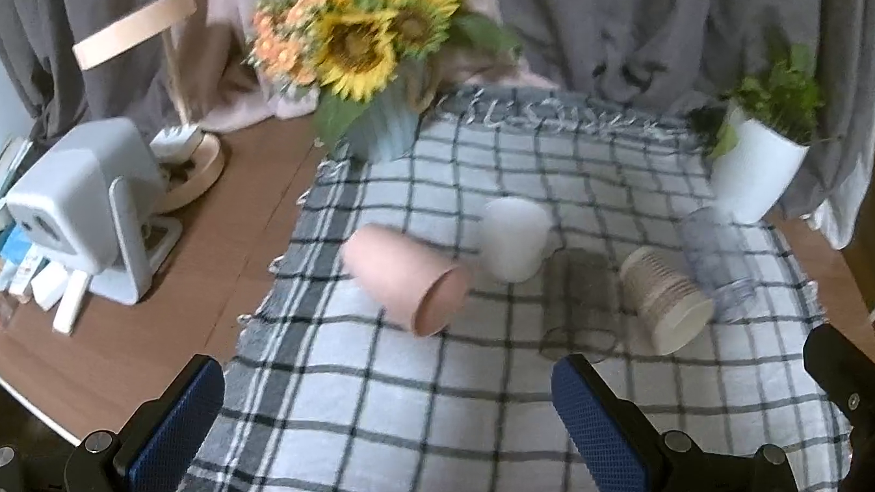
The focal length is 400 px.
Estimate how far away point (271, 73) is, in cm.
38.0
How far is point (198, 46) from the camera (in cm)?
58.6
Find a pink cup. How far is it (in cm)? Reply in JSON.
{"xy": [408, 278], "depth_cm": 32.1}
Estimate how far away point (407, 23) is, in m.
0.353
